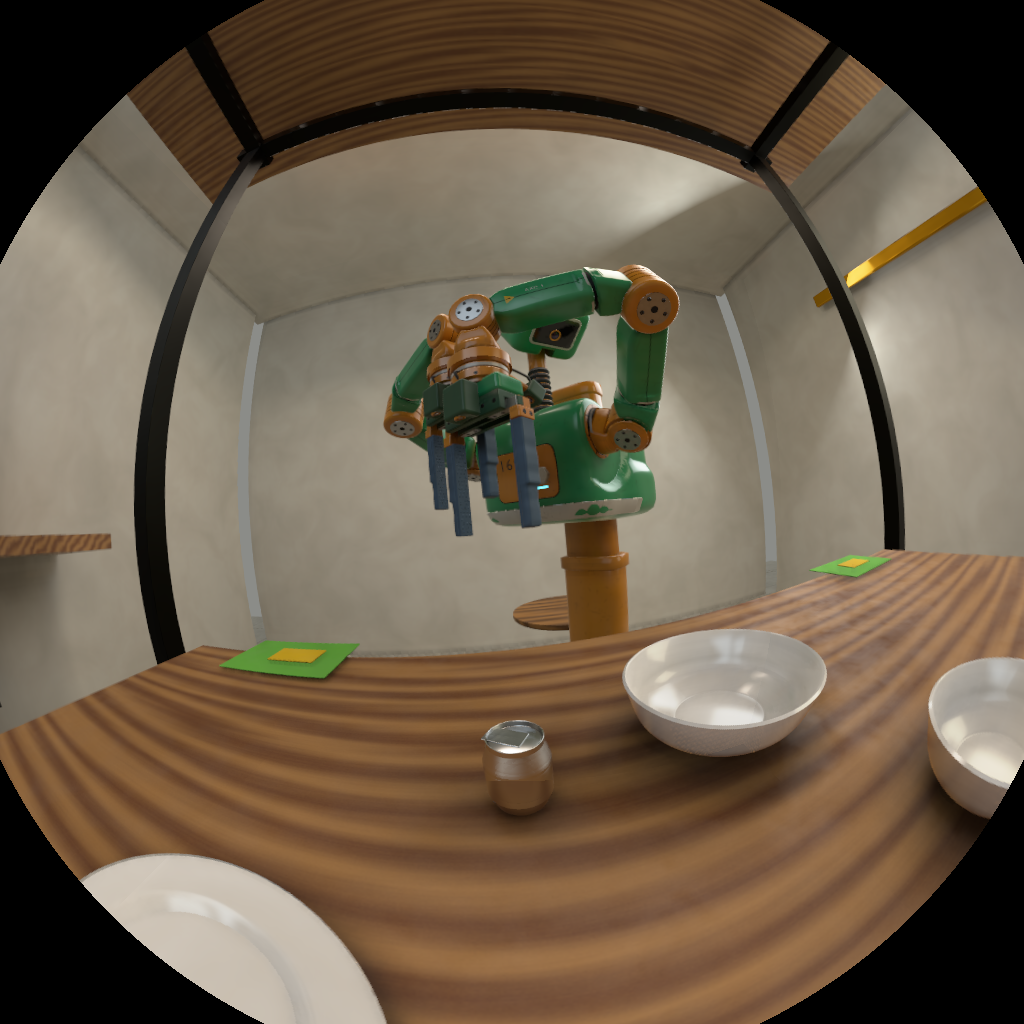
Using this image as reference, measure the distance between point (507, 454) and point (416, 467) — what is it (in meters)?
1.877

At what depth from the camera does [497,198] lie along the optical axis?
155.2cm

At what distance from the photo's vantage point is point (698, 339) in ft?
8.307

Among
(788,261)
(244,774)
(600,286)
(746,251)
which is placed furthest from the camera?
(746,251)

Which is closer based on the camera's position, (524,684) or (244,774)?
(244,774)

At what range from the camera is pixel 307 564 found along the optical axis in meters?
2.282

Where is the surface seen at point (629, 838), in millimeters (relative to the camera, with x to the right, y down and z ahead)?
(62, 172, 114)

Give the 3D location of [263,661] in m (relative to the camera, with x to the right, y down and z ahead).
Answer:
(-0.351, 0.211, 0.363)

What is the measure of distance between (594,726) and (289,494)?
2.747 meters

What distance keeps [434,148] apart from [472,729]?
7.754ft

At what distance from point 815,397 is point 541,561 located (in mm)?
2460

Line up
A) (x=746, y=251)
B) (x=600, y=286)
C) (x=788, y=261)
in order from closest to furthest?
(x=600, y=286)
(x=788, y=261)
(x=746, y=251)

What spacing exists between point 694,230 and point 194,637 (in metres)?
4.549

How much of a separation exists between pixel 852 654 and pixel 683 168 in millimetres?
2574

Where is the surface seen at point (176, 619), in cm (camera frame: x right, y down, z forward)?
(-72.3, 23.2, 45.9)

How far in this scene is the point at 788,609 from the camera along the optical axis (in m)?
0.376

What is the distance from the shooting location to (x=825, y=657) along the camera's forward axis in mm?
224

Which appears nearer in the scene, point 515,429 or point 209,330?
point 515,429

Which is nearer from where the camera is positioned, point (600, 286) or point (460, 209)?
point (600, 286)

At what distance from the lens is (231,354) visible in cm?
190.5

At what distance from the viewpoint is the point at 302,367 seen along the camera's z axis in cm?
231.0

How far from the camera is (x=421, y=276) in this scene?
2296mm

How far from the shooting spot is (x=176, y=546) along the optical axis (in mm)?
1400
